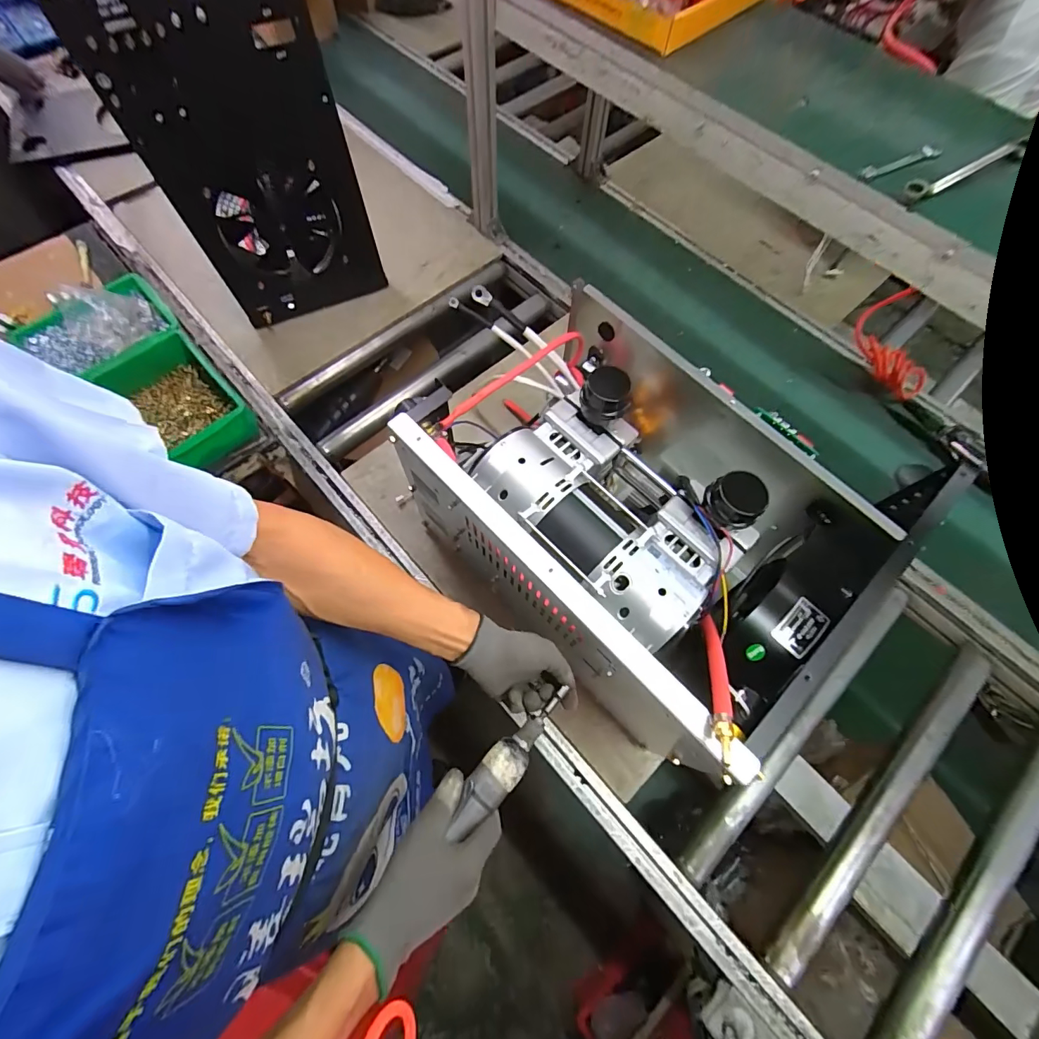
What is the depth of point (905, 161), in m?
0.553
